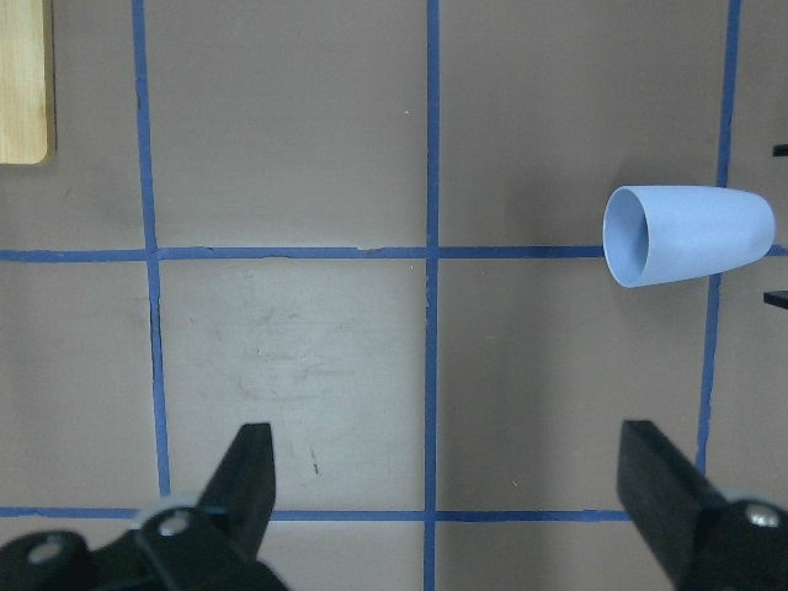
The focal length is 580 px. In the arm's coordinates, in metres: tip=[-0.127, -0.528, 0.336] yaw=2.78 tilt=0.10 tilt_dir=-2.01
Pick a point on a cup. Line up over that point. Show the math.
Cup: pixel (666, 234)
Where the gripper would land: (424, 296)
Offset right in the picture ≈ 0.171 m
Offset up in the picture ≈ 0.050 m
Picture right, in the arm's axes = (cos(yaw), sin(yaw)) = (cos(2.78), sin(2.78)) = (-0.935, 0.354)
Picture up, in the arm's axes = (-sin(yaw), cos(yaw)) = (-0.354, -0.935)
Move = offset right · picture right + offset up · picture up = 0.171 · (-0.935, 0.354) + 0.050 · (-0.354, -0.935) = (-0.178, 0.014) m
Goal = tip + move = (-0.127, -0.528) + (-0.178, 0.014) = (-0.305, -0.514) m
Distance to move = √((-0.178)² + 0.014²) = 0.179 m
Already lined up (within 0.02 m)? 0.179 ≥ 0.02, so no
